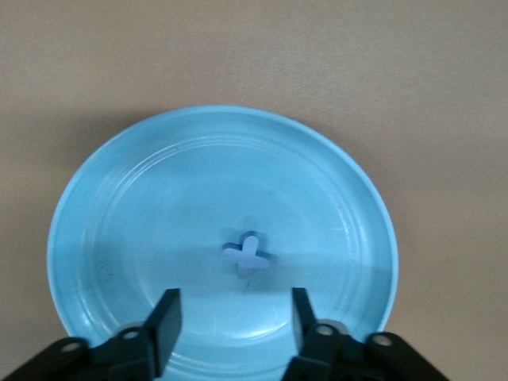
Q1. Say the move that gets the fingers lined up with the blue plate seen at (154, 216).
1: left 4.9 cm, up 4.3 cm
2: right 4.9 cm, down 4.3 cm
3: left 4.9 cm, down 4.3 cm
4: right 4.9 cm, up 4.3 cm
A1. 1

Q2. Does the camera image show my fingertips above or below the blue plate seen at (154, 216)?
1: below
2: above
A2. 1

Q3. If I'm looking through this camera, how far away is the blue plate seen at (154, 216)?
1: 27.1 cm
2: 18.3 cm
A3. 2

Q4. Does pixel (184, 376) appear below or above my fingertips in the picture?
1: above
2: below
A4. 2

